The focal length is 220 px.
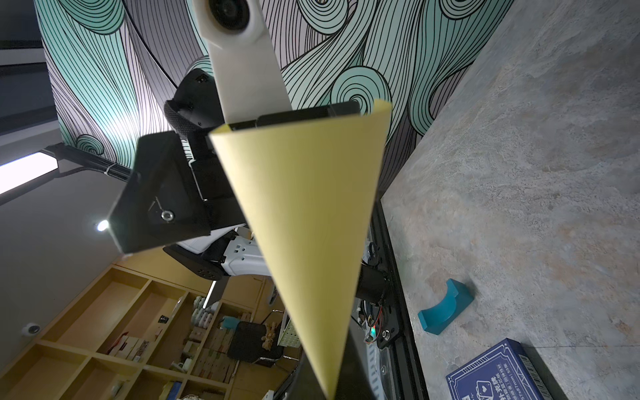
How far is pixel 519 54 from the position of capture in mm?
362

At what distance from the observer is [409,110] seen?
59.2 cm

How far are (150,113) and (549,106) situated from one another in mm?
851

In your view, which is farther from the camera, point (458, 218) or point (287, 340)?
point (287, 340)

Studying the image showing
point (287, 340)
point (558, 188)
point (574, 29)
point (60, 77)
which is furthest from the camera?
point (287, 340)

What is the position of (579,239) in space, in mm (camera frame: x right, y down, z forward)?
(239, 37, 211)

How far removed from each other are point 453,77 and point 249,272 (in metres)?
0.62

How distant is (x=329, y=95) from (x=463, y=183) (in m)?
0.38

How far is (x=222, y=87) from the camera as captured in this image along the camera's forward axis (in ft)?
0.40

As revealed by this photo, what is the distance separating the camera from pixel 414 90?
567mm

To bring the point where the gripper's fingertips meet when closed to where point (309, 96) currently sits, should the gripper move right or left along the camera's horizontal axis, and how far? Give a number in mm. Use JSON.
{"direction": "left", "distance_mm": 42}

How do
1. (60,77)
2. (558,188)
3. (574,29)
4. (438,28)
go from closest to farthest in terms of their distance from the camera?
(558,188) < (574,29) < (438,28) < (60,77)

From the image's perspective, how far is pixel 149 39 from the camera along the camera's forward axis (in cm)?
52.8

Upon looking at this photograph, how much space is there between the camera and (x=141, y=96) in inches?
23.65

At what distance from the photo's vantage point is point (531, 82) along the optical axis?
322 millimetres

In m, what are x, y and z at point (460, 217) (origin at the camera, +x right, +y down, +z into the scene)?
(0.213, 0.030, 0.356)

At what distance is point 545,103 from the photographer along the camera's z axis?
11.49 inches

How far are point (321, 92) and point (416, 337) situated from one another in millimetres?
532

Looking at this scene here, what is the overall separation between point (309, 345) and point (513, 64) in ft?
1.63

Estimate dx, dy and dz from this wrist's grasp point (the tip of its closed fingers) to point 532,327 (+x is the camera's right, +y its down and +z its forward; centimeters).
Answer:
(20.2, 6.9, 12.4)

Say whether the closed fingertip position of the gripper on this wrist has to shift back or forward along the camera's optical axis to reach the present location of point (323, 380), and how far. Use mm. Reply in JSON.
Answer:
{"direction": "back", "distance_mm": 34}

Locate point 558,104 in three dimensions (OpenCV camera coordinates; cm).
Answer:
(28.6, -10.6, 27.5)

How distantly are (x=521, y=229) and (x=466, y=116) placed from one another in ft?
0.82

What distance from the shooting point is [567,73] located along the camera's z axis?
27.9 centimetres

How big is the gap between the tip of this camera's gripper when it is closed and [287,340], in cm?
98.5

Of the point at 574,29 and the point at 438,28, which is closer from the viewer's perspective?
the point at 574,29

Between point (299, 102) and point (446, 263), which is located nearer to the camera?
point (446, 263)
